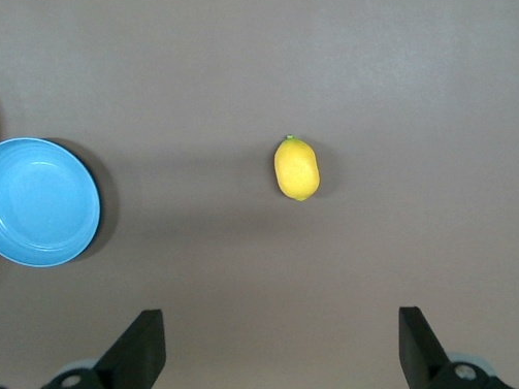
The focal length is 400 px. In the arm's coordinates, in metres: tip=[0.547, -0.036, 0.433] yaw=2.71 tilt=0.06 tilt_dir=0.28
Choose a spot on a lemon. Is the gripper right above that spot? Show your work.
Lemon: pixel (296, 166)
Where the gripper would land: (310, 168)
Error right in the image ≈ -0.018 m
Error up in the image ≈ 0.004 m
Image right, in the arm's axes = (cos(yaw), sin(yaw)) = (cos(2.71), sin(2.71)) = (-0.908, 0.418)
Image up, in the arm's axes = (-sin(yaw), cos(yaw)) = (-0.418, -0.908)
Move = error right · image right + error up · image up = -0.018 · (-0.908, 0.418) + 0.004 · (-0.418, -0.908) = (0.015, -0.011) m
Goal = tip + move = (0.547, -0.036) + (0.015, -0.011) = (0.562, -0.047) m
Length of the move = √(0.015² + (-0.011)²) = 0.019 m
Lined up (within 0.02 m)? 0.019 < 0.02, so yes
